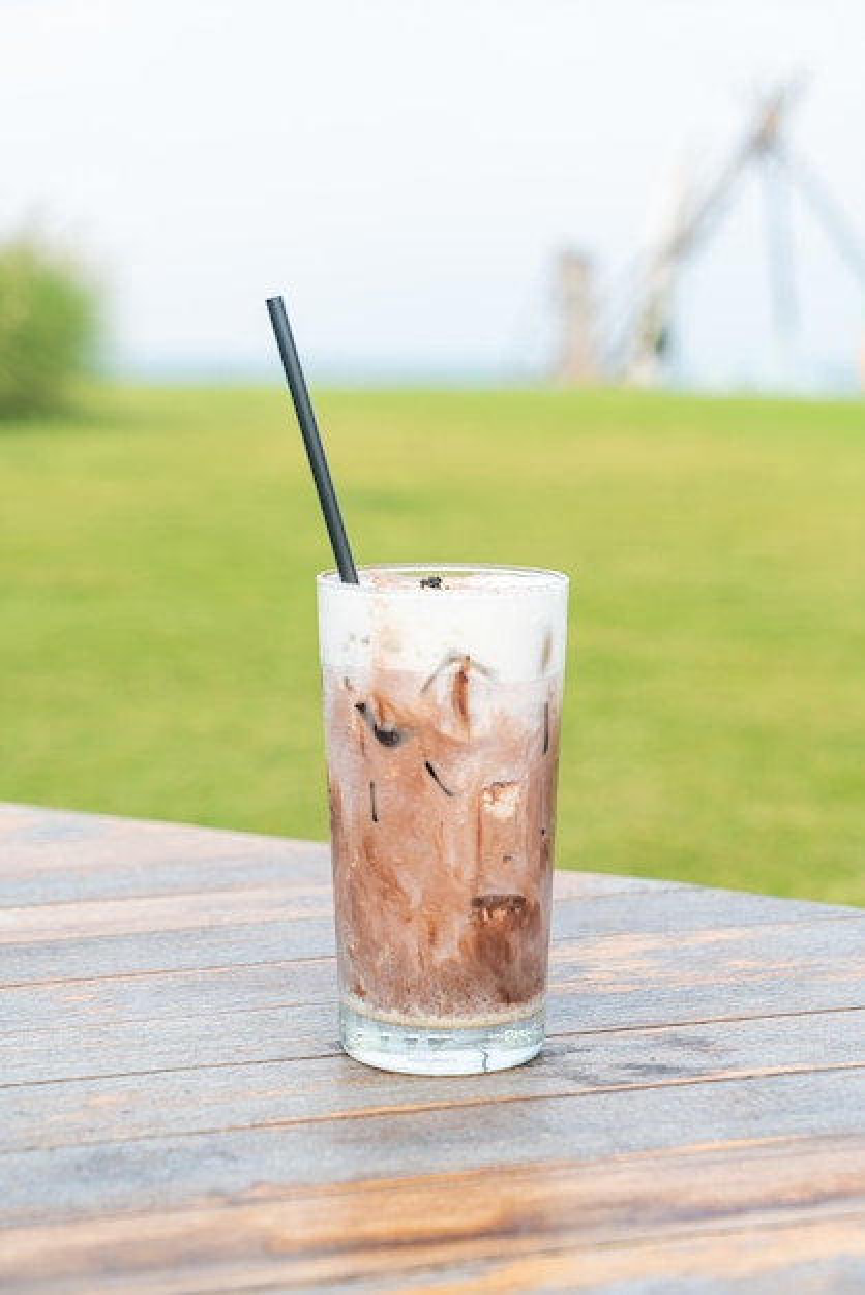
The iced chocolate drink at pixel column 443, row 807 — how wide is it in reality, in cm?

~6.3 cm

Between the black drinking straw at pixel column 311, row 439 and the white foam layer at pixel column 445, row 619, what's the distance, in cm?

~8.0 cm

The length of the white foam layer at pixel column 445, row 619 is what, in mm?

~70 mm

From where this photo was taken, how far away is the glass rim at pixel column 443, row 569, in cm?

~82.4 cm

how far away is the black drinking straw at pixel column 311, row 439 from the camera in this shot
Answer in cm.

~81.5 cm

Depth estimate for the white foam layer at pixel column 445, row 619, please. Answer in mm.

~771 mm

